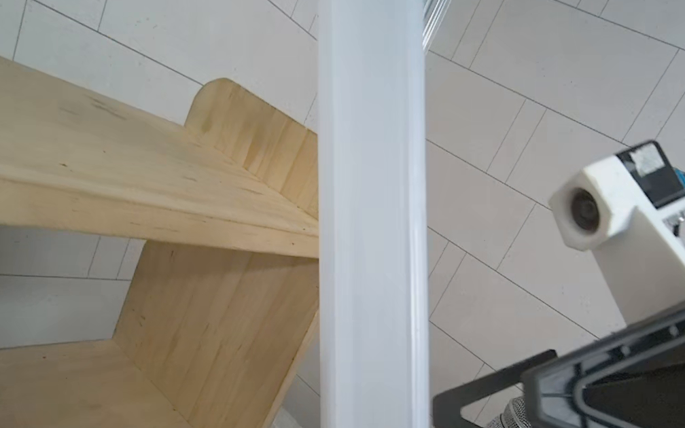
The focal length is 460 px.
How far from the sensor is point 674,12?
668mm

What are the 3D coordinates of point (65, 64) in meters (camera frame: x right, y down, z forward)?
(-0.261, -0.125, 0.504)

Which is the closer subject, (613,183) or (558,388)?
(558,388)

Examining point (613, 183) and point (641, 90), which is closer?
point (613, 183)

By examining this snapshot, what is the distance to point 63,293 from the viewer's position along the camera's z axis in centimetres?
59.7

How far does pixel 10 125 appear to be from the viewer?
21.6 cm

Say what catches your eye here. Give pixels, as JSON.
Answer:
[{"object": "case", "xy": [371, 234]}]

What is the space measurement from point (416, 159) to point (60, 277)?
1.995 ft

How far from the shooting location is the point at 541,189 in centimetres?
72.3

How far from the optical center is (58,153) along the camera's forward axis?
21.0 centimetres

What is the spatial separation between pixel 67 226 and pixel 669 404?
0.22m

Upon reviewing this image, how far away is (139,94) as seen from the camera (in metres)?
0.56

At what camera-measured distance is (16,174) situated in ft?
0.56

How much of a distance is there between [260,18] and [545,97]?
438mm

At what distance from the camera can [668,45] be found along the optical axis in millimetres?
665

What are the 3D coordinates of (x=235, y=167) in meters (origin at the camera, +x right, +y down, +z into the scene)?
(-0.081, -0.029, 0.381)

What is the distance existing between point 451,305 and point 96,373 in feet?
1.77
